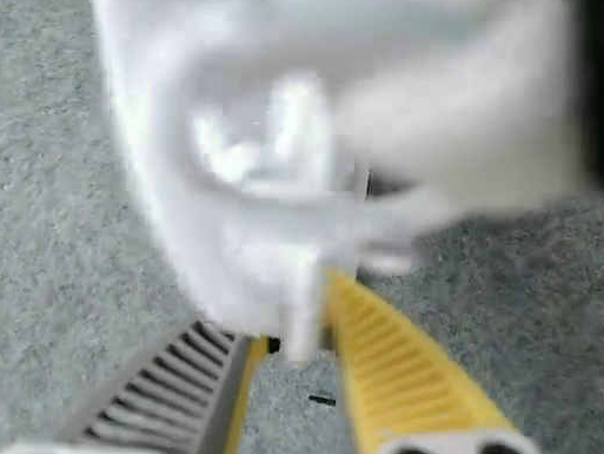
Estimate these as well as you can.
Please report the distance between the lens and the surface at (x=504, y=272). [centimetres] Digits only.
24.5
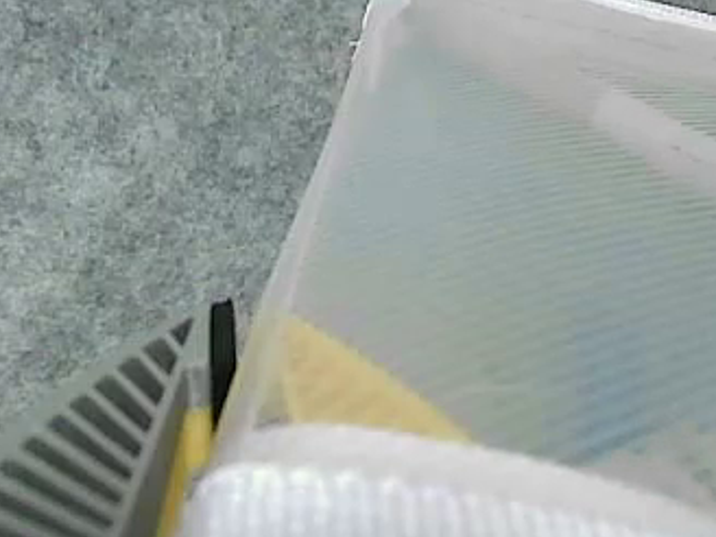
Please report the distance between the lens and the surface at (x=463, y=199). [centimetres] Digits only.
18.4
